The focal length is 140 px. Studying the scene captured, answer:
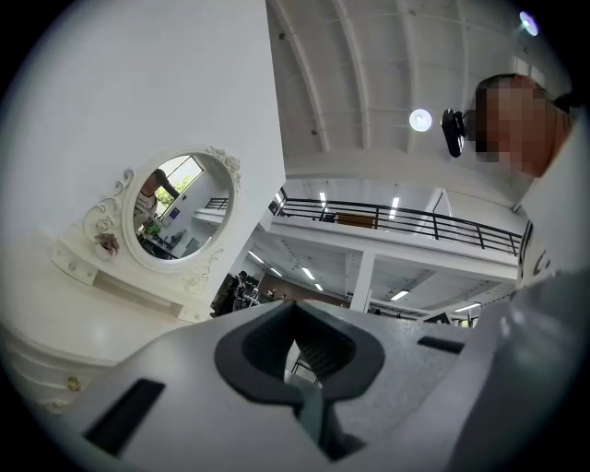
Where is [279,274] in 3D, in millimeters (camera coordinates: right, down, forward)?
(-660, 1922, 6218)

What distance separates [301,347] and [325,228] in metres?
2.883

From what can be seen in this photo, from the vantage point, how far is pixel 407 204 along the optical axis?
14.143 feet

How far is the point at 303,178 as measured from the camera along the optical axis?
4688 mm

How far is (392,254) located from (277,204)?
3.142 meters

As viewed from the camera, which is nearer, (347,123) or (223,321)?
(223,321)

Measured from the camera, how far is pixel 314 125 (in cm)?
400.4

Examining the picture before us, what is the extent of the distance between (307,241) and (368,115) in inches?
169.98

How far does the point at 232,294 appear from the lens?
3.681 meters

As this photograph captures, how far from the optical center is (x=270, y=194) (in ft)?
3.663

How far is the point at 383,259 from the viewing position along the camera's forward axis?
7.529 feet

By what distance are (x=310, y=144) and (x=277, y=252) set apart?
13.621ft

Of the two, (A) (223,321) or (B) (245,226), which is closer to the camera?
(A) (223,321)

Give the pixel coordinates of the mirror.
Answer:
(175, 208)

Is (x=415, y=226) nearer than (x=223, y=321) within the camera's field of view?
No

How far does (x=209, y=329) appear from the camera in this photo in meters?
0.060

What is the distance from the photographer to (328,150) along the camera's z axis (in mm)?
4670

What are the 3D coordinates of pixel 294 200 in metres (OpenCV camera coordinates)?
(0.013, -0.958, 4.038)
